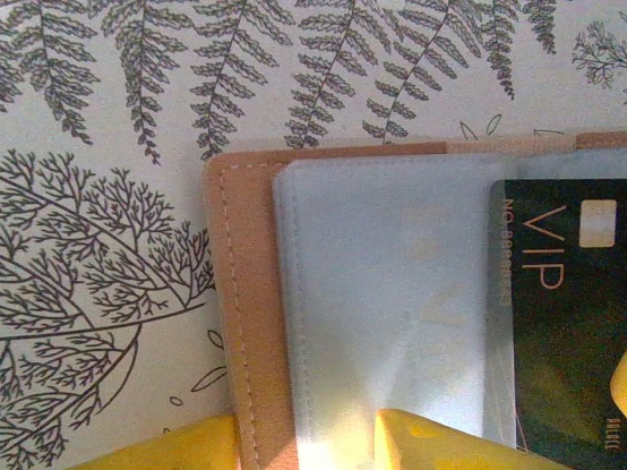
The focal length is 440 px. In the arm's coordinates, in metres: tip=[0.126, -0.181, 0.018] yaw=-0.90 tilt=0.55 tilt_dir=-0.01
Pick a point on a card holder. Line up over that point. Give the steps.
Card holder: pixel (254, 340)
Spot straight below the gripper: (305, 432)
Gap right in the picture: about -0.010 m
Gap up in the picture: about 0.019 m
Picture right, in the arm's axes = (cos(yaw), sin(yaw)) = (cos(-0.90), sin(-0.90)) = (0.622, -0.783)
Picture up, in the arm's axes = (-sin(yaw), cos(yaw)) = (0.783, 0.622)
Move = gap right * picture right + gap up * picture up = -0.010 * (0.622, -0.783) + 0.019 * (0.783, 0.622) = (0.009, 0.020) m
New position = tip + move = (0.126, -0.181) + (0.009, 0.020) = (0.135, -0.161) m
Distance to move = sqrt(0.009^2 + 0.020^2) = 0.022 m
Already lined up (within 0.02 m)? 0.022 >= 0.02, so no
